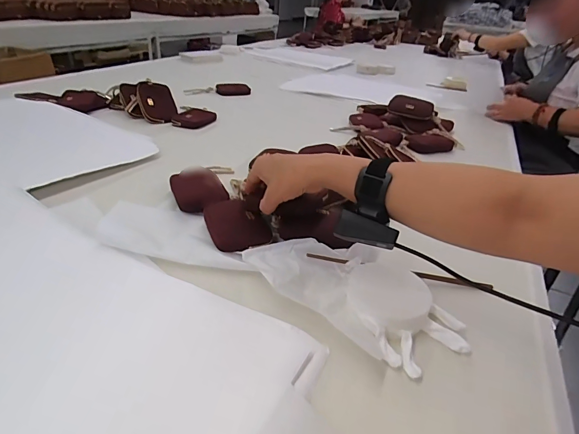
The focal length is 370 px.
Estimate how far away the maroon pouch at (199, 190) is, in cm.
61.6
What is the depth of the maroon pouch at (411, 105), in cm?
99.8
